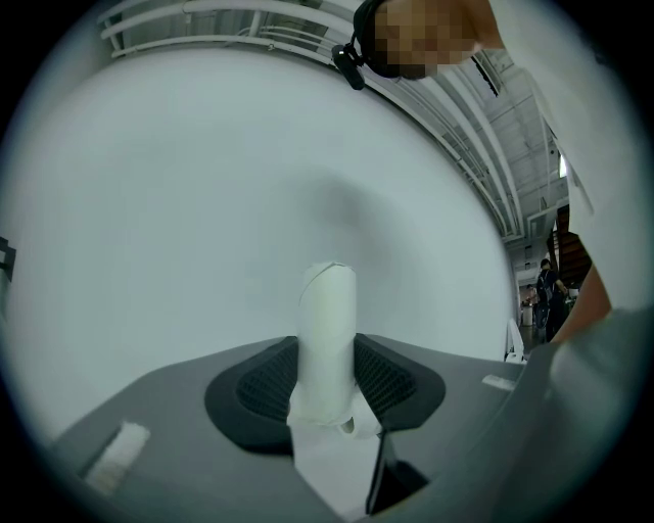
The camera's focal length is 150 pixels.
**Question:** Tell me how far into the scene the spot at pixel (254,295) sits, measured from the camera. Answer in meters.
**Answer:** 0.221 meters

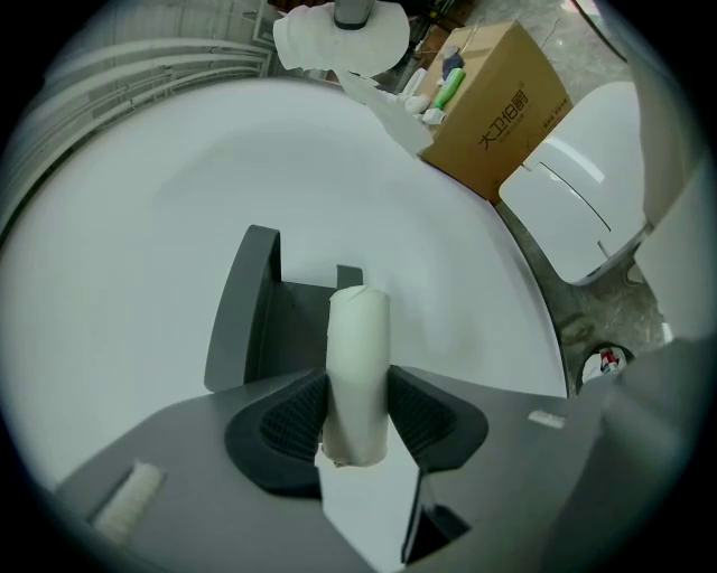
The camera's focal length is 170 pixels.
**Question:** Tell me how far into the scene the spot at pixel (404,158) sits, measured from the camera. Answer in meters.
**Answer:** 0.572 meters

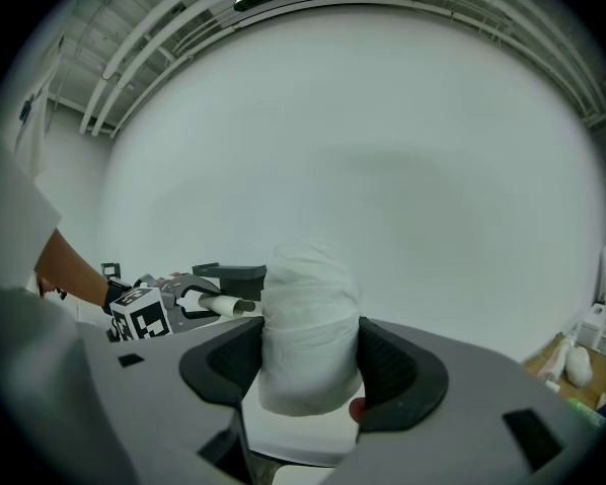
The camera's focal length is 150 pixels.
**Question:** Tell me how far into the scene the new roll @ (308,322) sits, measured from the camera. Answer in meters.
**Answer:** 0.090 meters

